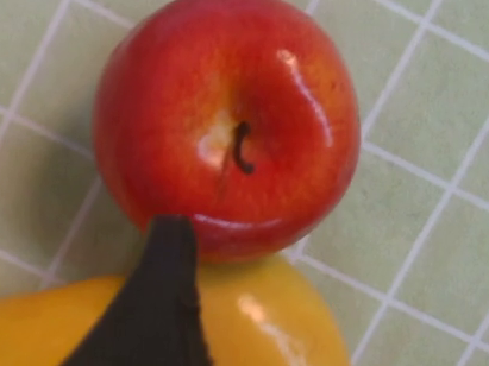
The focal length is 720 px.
Not the length, the width: how wide is the apple?
a: 7.5 cm
b: 2.3 cm
c: 4.1 cm
d: 13.8 cm
=> a
Checking: how far is the apple from my camera right now?
a: 2.4 cm
b: 4.9 cm
c: 19.5 cm
d: 9.7 cm
=> c
